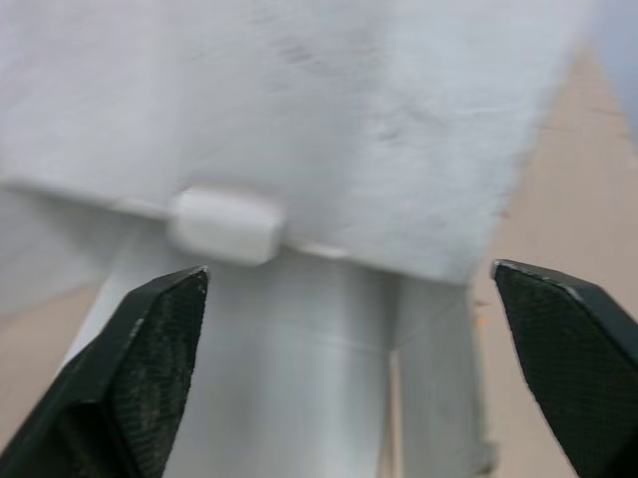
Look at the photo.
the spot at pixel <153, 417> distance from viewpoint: 6.6 cm
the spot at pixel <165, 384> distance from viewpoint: 7.1 cm
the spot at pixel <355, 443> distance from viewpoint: 16.8 cm
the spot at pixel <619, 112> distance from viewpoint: 29.2 cm
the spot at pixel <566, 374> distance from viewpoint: 7.1 cm
